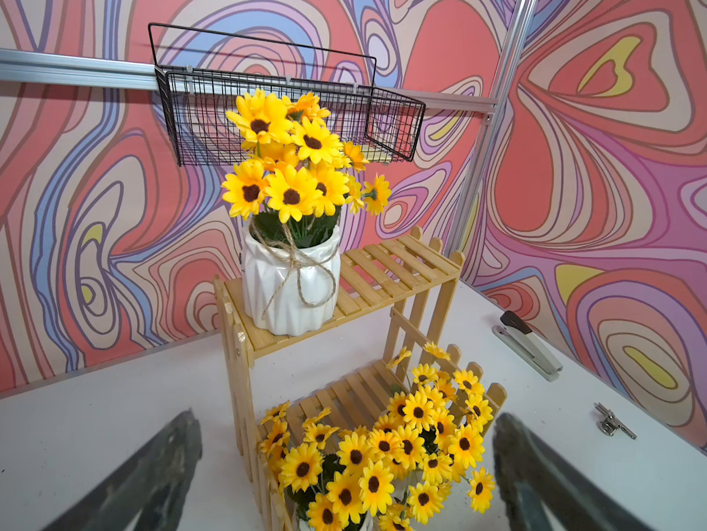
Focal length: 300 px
- Which object has the greater depth, pixel x=632, y=232 or pixel x=289, y=248?
= pixel x=632, y=232
- Compute the depth of pixel x=332, y=375 in camera coordinates. (Unit: mm) A rough figure will do.
= 578
- Find the depth of pixel x=411, y=408. (Unit: mm) A rough figure will do.
= 338
- Estimate the camera's range to pixel x=162, y=140. (Unit: mm) A rough figure will do.
= 461
- Distance from pixel x=332, y=375 to pixel x=162, y=140? (Unit: mm) A rough figure will do.
= 486
